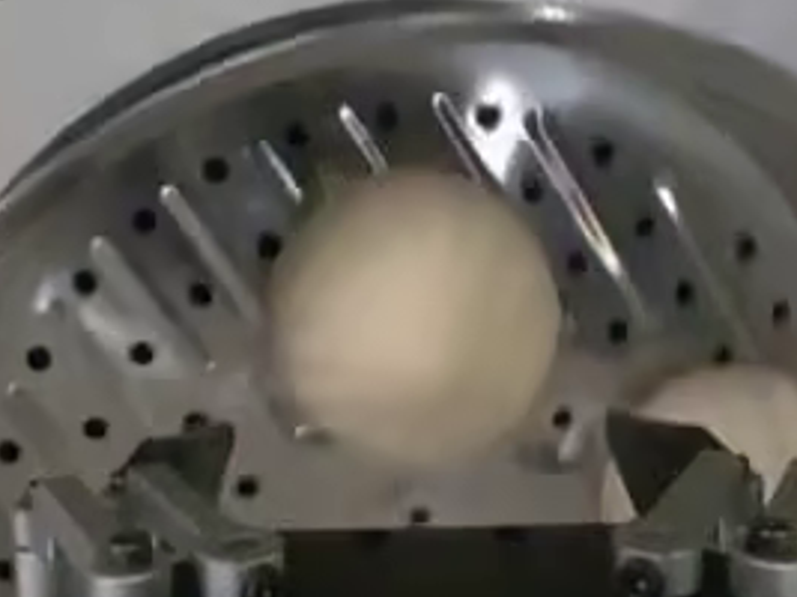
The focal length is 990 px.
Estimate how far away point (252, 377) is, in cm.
27.2
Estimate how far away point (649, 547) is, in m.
0.152
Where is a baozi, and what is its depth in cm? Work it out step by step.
Pixel: (419, 317)
Edge pixels: (414, 168), (414, 470)
Size in pixels = 470 - 168 = 302 px
True size ≈ 7.5 cm
Depth = focal length × true size / size in pixels = 990 × 7.5 / 302 = 24.6 cm
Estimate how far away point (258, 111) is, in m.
0.255
